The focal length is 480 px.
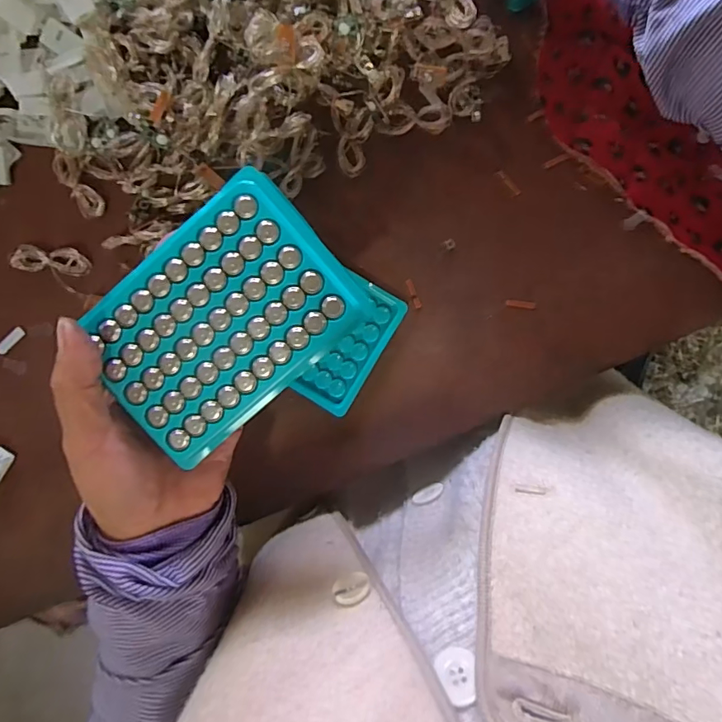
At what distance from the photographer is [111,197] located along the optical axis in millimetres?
348

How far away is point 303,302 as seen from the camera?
0.23 meters

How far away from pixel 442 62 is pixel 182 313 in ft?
0.83

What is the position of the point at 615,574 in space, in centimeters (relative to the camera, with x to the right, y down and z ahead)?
(11.5, 9.4, 22.7)

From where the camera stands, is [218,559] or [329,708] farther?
[218,559]

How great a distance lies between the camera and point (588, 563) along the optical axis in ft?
0.78

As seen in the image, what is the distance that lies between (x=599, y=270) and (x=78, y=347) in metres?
0.34

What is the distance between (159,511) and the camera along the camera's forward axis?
0.910 ft

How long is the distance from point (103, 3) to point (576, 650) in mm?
467

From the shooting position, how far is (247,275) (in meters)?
0.23

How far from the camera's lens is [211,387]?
246mm

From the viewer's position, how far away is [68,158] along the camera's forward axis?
0.34 metres

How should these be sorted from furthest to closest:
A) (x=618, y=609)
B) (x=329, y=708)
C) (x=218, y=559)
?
(x=218, y=559) > (x=329, y=708) > (x=618, y=609)

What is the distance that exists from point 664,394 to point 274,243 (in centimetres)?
92.4

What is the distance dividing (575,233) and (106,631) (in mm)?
393

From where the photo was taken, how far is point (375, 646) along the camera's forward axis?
263 millimetres

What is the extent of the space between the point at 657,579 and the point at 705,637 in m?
0.03

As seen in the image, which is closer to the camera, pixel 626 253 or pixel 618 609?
pixel 618 609

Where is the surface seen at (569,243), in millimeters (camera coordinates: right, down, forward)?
(156, -90, 349)

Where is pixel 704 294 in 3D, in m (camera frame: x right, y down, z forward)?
(0.258, -0.052, 0.355)

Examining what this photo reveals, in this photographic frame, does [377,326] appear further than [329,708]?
Yes

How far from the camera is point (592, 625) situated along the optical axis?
219 millimetres

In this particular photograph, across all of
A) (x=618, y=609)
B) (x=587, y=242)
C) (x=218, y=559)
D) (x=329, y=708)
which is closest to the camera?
(x=618, y=609)
